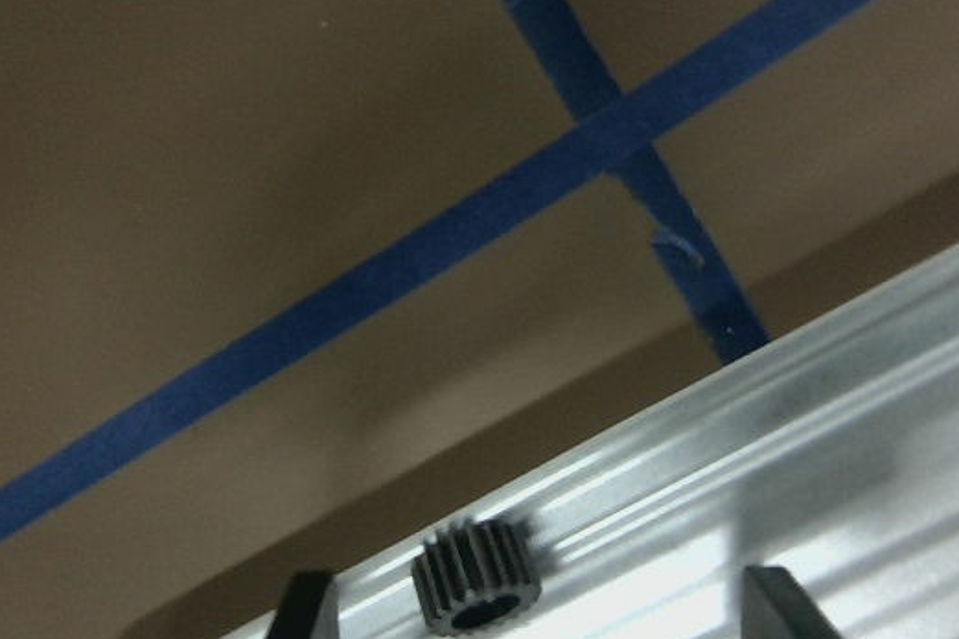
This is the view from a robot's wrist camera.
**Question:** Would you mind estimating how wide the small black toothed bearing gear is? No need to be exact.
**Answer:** 0.02 metres.

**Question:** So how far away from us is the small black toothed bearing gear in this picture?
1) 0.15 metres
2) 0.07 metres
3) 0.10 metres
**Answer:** 1

